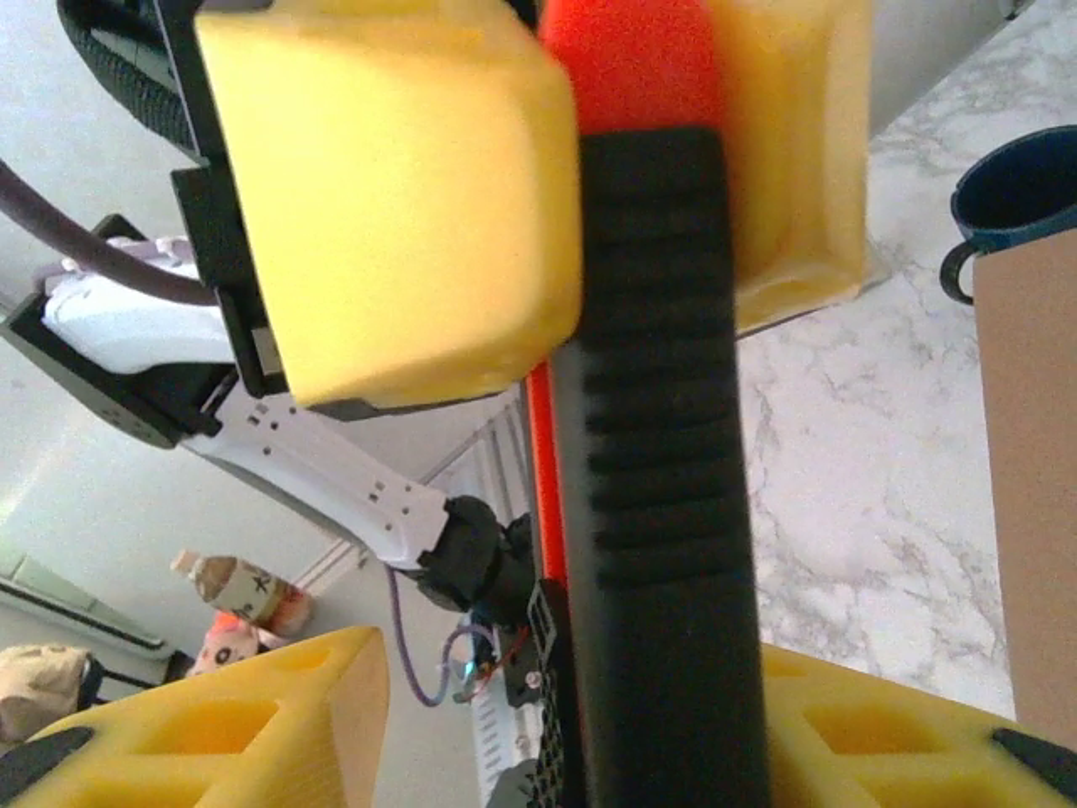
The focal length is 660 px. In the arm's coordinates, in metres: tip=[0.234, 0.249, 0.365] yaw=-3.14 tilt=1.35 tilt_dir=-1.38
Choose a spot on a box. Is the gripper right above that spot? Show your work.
Box: pixel (1027, 285)
Where the gripper would land: below the picture
Gap right in the picture ≈ 0.125 m
Gap up in the picture ≈ 0.210 m
Picture right, in the arm's axes = (cos(yaw), sin(yaw)) = (cos(-3.14), sin(-3.14)) = (-1.000, -0.002)
Picture up, in the arm's axes = (-sin(yaw), cos(yaw)) = (0.002, -1.000)
Move = gap right × picture right + gap up × picture up = 0.125 × (-1.000, -0.002) + 0.210 × (0.002, -1.000) = (-0.125, -0.210) m
Target = tip + move = (0.234, 0.249) + (-0.125, -0.210) = (0.109, 0.039) m
Length of the move = √((-0.125)² + (-0.210)²) = 0.244 m
Lined up (within 0.02 m)? 0.244 ≥ 0.02, so no
